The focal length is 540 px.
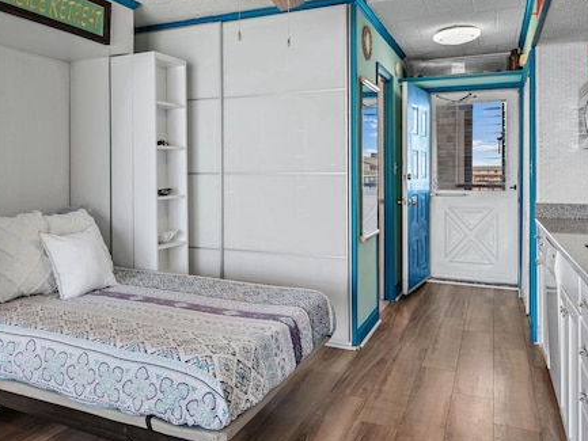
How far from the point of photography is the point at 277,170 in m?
4.10

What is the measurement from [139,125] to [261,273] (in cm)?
147

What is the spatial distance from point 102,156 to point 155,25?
133cm

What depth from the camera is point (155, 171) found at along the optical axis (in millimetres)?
3707

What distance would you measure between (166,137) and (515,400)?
2931 mm

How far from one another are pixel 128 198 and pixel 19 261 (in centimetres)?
109

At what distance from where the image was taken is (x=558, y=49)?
3873mm

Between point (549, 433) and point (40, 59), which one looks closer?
point (549, 433)

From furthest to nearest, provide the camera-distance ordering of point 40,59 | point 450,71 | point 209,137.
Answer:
point 450,71 → point 209,137 → point 40,59

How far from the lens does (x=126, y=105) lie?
12.3 feet

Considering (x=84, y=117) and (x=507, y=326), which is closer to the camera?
(x=84, y=117)

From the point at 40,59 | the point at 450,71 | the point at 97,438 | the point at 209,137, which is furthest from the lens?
the point at 450,71

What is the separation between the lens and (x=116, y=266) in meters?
3.86

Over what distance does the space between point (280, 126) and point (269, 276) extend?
3.79 ft

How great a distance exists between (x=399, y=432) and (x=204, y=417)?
1.21 metres

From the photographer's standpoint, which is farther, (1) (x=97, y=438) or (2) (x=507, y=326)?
(2) (x=507, y=326)

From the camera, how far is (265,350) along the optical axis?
235 centimetres

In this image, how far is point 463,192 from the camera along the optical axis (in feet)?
20.5

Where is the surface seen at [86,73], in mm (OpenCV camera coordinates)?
(-1556, -1098, 3840)

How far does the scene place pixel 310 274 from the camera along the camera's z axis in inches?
161

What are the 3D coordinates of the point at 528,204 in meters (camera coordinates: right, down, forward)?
(1.85, -0.14, 4.44)

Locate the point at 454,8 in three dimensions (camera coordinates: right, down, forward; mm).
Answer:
(1210, -1613, 4125)

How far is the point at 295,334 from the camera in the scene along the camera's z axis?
2.66m
